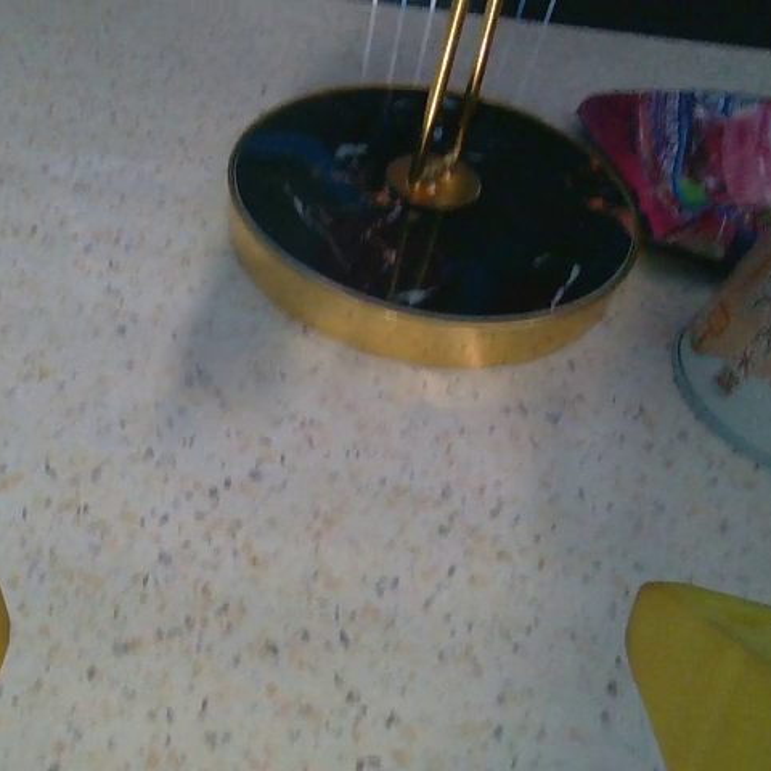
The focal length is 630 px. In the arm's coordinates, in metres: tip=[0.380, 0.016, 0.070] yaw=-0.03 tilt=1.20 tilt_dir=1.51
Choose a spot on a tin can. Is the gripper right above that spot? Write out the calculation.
Tin can: at (747, 354)
Where the gripper would land: (290, 714)
Gap right in the image ~ 0.127 m
Gap up in the image ~ 0.093 m
Image right, in the arm's axes = (cos(yaw), sin(yaw)) = (cos(-0.03), sin(-0.03)) = (1.000, -0.030)
Image up, in the arm's axes = (-sin(yaw), cos(yaw)) = (0.030, 1.000)
Move = gap right * image right + gap up * image up = 0.127 * (1.000, -0.030) + 0.093 * (0.030, 1.000) = (0.130, 0.089) m
Target = tip + move = (0.380, 0.016) + (0.130, 0.089) = (0.510, 0.105) m
Length of the move = sqrt(0.130**2 + 0.089**2) = 0.158 m
Lined up (within 0.02 m)? 0.158 >= 0.02, so no
